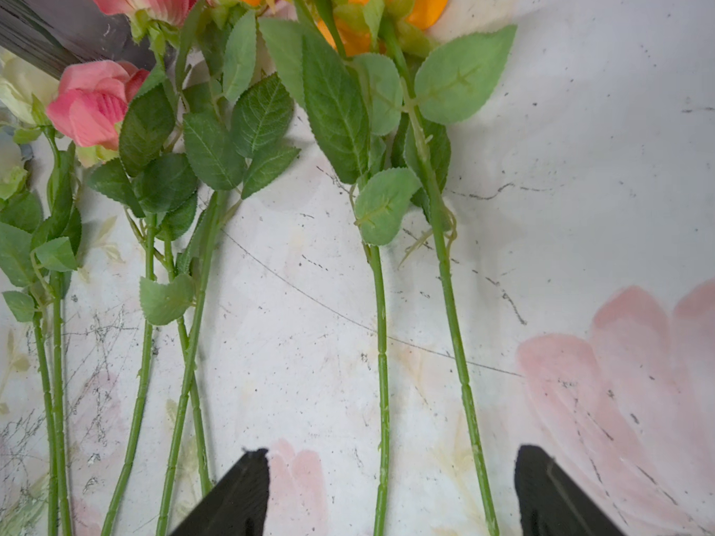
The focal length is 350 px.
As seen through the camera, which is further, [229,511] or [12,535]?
[12,535]

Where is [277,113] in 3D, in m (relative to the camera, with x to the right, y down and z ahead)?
(-0.052, -0.096, 0.242)

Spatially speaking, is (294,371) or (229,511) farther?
(294,371)

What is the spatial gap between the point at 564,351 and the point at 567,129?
102 mm

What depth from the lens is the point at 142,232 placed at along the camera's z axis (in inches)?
10.80

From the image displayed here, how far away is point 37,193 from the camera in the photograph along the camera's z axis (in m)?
0.38

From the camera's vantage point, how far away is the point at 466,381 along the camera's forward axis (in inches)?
6.42

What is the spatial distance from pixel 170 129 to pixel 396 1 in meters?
0.17

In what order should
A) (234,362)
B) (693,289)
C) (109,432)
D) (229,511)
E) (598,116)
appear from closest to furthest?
(229,511) → (693,289) → (598,116) → (234,362) → (109,432)

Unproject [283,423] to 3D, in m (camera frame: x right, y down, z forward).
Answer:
(-0.046, 0.093, 0.233)

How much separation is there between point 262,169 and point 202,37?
0.363 ft

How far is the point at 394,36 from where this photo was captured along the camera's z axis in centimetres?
17.6

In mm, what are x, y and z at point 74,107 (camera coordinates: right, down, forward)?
(-188, -100, 254)

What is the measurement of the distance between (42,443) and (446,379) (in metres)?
0.38

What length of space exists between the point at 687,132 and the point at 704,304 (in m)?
0.07

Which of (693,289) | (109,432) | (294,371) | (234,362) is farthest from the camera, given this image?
(109,432)

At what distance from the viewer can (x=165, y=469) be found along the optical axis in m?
0.28

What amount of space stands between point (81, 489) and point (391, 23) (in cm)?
40.5

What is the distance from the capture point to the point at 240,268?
25.6cm

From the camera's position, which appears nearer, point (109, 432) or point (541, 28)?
point (541, 28)

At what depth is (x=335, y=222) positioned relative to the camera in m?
0.22

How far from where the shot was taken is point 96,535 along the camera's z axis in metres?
0.31

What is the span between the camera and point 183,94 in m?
0.28
